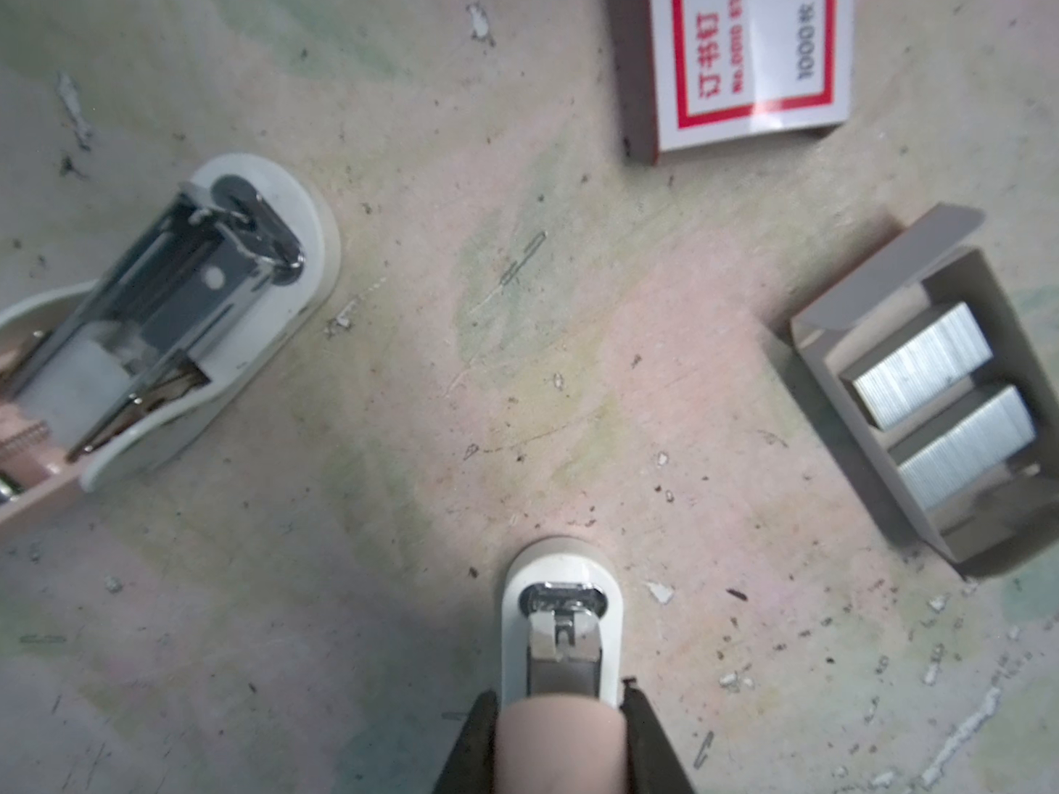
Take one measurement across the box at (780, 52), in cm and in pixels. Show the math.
Real span ≈ 3.0 cm
Edge pixels: (653, 52), (851, 52)
Apparent span = 851 - 653 = 198 px
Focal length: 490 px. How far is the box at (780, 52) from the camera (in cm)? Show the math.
Distance from the camera = focal length · real span / apparent span = 490 · 3.0 / 198 = 7.4 cm
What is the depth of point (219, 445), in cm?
11.1
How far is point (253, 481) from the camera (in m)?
0.113
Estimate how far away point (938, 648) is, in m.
0.119
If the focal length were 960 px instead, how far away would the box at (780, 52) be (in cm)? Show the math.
Distance from the camera = focal length · real span / apparent span = 960 · 3.0 / 198 = 14.5 cm
